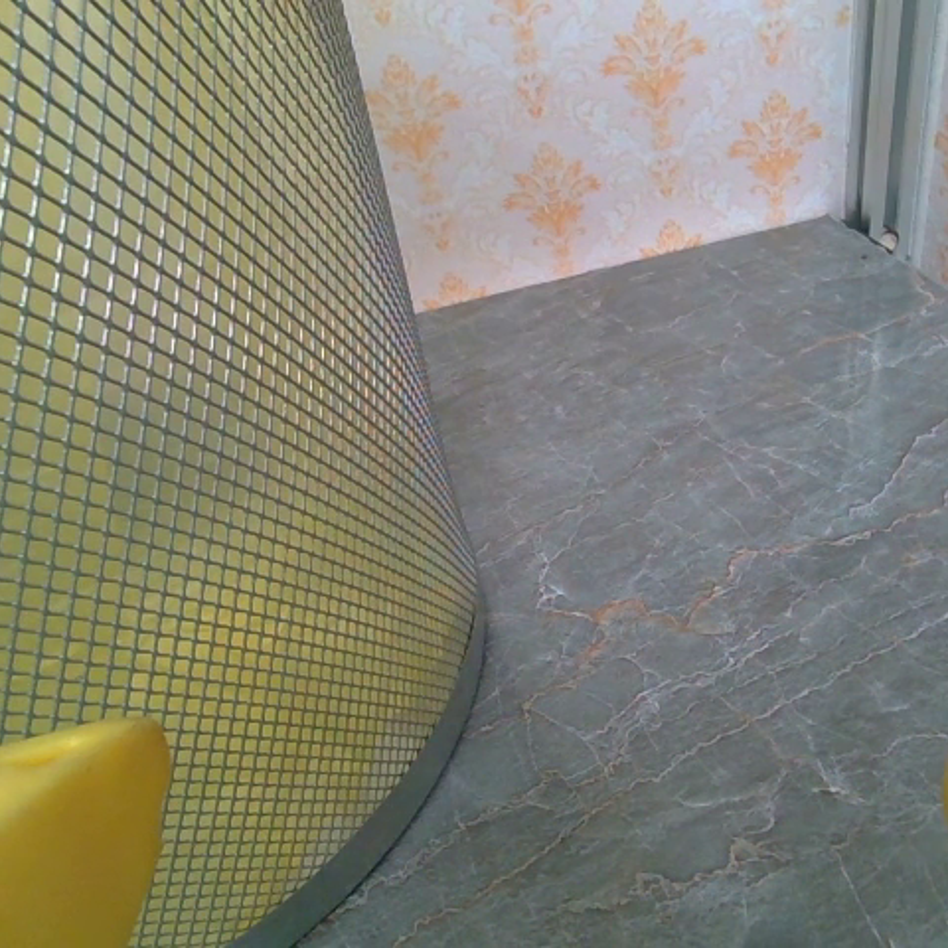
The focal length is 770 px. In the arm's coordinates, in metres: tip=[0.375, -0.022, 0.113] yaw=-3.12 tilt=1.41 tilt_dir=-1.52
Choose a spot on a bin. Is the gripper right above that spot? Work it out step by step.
Bin: at (174, 395)
Going straight down, the gripper lands: below the picture
Gap right in the picture ≈ -0.055 m
Gap up in the picture ≈ 0.049 m
Picture right, in the arm's axes = (cos(yaw), sin(yaw)) = (cos(-3.12), sin(-3.12)) = (-1.000, -0.022)
Picture up, in the arm's axes = (-sin(yaw), cos(yaw)) = (0.022, -1.000)
Move = gap right · picture right + gap up · picture up = -0.055 · (-1.000, -0.022) + 0.049 · (0.022, -1.000) = (0.056, -0.048) m
Goal = tip + move = (0.375, -0.022) + (0.056, -0.048) = (0.431, -0.070) m
Length of the move = √(0.056² + (-0.048)²) = 0.074 m
Lined up (within 0.02 m)? 0.074 ≥ 0.02, so no
